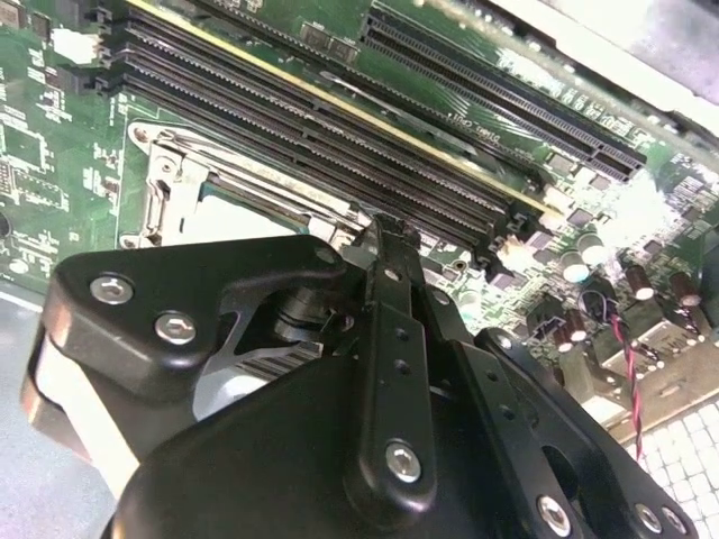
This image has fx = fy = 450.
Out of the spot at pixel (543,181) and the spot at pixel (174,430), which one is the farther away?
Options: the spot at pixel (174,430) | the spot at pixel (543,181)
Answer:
the spot at pixel (543,181)
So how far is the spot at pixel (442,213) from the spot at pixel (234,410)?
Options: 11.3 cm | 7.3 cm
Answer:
11.3 cm
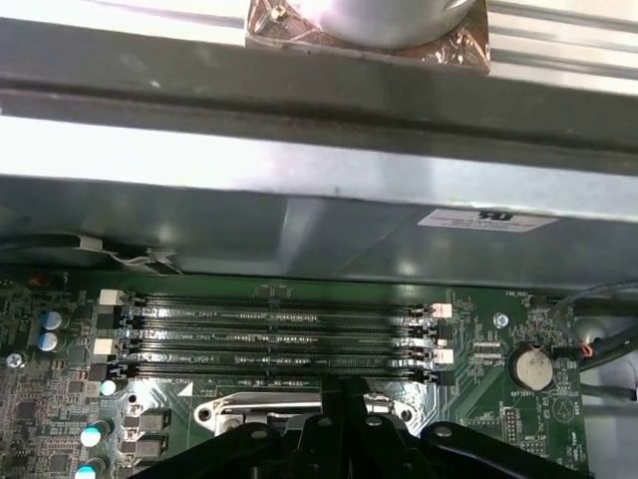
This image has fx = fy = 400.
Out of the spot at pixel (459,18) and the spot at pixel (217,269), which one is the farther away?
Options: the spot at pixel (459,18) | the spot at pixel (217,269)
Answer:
the spot at pixel (459,18)
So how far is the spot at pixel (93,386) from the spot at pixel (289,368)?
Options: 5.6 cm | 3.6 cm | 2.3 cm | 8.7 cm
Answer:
8.7 cm
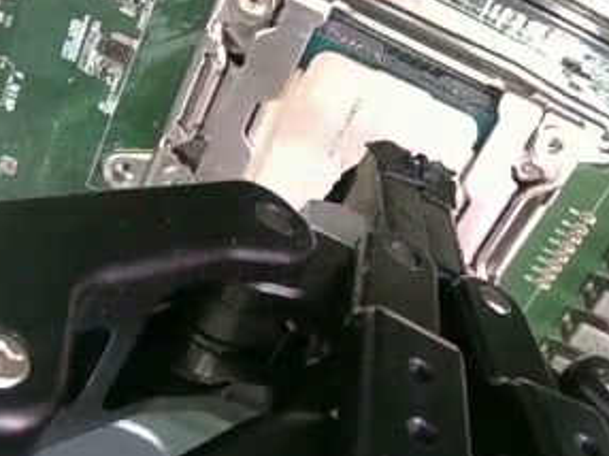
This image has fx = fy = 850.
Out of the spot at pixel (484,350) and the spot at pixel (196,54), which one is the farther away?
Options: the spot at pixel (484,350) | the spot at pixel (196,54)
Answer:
the spot at pixel (196,54)
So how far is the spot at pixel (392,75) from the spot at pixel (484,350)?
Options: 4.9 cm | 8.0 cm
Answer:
8.0 cm
